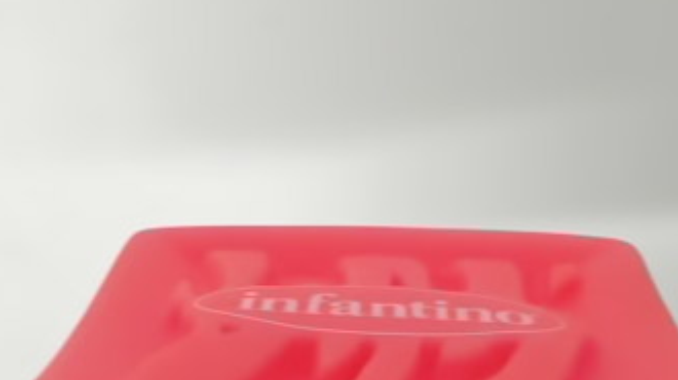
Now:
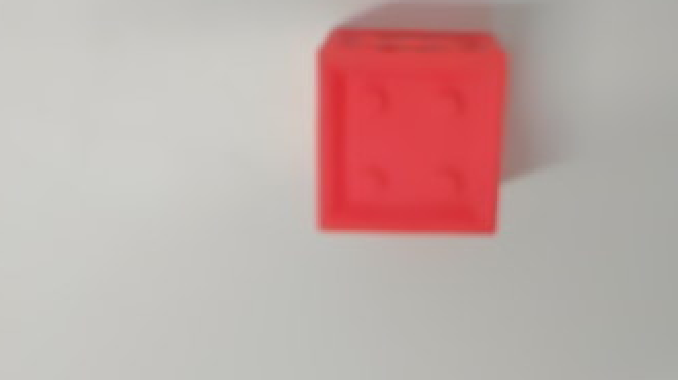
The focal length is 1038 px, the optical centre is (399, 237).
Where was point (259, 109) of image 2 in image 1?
[46, 186]
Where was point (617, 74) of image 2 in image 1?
[560, 179]
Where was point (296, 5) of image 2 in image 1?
[104, 41]
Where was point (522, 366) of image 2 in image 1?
out of view
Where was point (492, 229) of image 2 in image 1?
out of view
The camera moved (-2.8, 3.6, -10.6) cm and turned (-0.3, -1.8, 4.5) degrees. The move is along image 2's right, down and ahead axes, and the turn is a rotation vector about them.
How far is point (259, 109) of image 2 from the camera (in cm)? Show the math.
In image 1: (46, 186)
Lens distortion: small
Without the rotation = (46, 186) rotated by (0.3, 1.8, -4.5) degrees = (79, 207)
Parallax in x = 79 - 259 = -180 px
Pixels from centre = 79 - 399 = -320 px
Depth = (focal length * move right - pixels from centre * move ahead) / parallax = (1038 * (-2.8) - (-320) * (-10.6)) / (-180) = (-2906.4 - 3392) / (-180) = -6298.4 / (-180) = 35.0 cm
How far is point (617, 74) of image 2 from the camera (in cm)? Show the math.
In image 1: (560, 179)
Lens distortion: small
Without the rotation = (560, 179) rotated by (0.3, 1.8, -4.5) degrees = (588, 159)
Parallax in y = 159 - 74 = 85 px
Pixels from centre = 159 - 237 = -78 px
Depth = (focal length * move down - pixels from centre * move ahead) / parallax = (1038 * 3.6 - (-78) * (-10.6)) / 85 = (3736.8 - 826.8) / 85 = 2910 / 85 = 34.2 cm
